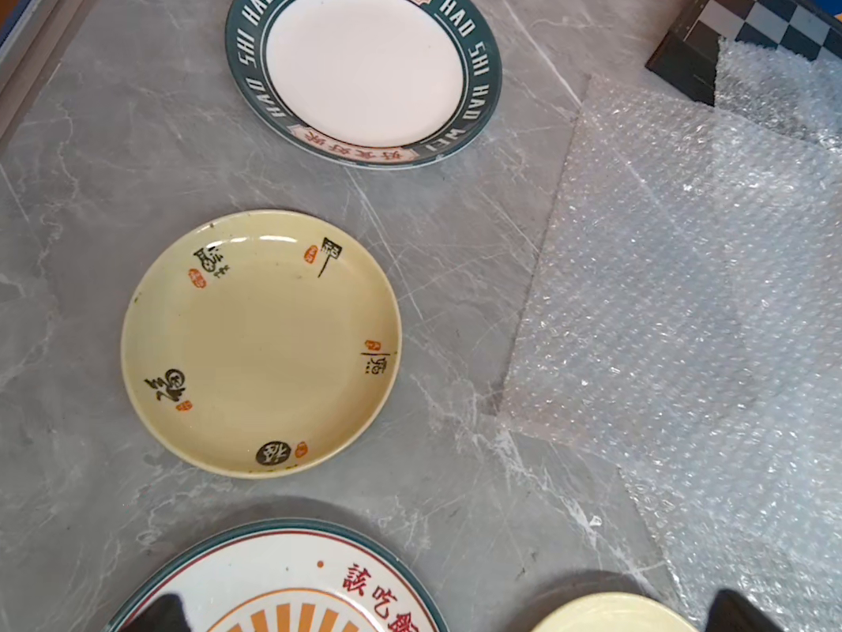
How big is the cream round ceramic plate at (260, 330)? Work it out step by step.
Physical size ≈ 14.7 cm
Edge pixels: (217, 220), (304, 466)
Size in the image = sqrt((304 - 217)^2 + (466 - 220)^2) = 261 px
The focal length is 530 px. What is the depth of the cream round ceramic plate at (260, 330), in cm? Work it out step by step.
Depth = focal length * physical size / size in the image = 530 * 14.7 / 261 = 29.9 cm
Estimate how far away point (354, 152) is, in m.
0.356
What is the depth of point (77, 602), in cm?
25.1
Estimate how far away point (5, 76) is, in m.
0.342
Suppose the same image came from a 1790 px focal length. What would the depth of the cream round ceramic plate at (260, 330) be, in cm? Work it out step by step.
Depth = focal length * physical size / size in the image = 1790 * 14.7 / 261 = 100.8 cm
